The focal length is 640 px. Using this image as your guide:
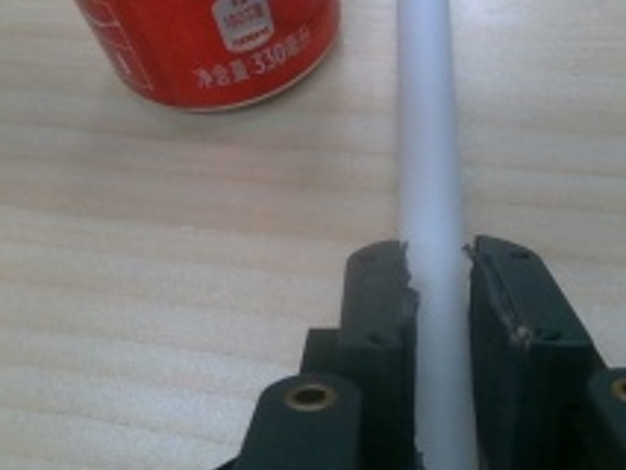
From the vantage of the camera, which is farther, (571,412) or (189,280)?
(189,280)

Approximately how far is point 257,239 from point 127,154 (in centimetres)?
4.0

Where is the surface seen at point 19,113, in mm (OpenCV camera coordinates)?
(-71, -29, 162)

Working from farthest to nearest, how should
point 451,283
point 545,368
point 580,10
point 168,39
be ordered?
point 580,10
point 168,39
point 451,283
point 545,368

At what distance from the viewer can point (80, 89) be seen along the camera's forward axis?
0.535ft

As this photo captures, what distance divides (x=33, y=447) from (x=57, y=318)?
0.082 feet

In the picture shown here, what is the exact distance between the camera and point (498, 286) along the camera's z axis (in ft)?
0.276

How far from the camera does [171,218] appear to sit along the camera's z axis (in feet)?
0.451

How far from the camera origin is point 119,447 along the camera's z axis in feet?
0.372

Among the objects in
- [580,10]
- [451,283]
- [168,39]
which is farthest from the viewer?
[580,10]

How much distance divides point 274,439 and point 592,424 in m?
0.033

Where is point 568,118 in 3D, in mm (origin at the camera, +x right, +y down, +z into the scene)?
(56, -25, 134)

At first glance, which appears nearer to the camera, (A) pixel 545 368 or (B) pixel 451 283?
(A) pixel 545 368

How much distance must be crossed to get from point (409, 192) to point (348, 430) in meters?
0.055

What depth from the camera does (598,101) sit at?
13.6 centimetres

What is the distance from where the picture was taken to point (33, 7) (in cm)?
18.4

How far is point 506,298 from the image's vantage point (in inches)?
3.15

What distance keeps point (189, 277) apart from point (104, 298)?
0.056 ft

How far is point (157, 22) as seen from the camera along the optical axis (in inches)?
4.91

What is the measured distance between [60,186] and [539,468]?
4.62 inches

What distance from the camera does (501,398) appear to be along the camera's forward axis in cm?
7.7

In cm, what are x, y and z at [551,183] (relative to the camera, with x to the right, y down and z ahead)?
(4.9, -1.1, 12.7)

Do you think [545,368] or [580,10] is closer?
[545,368]
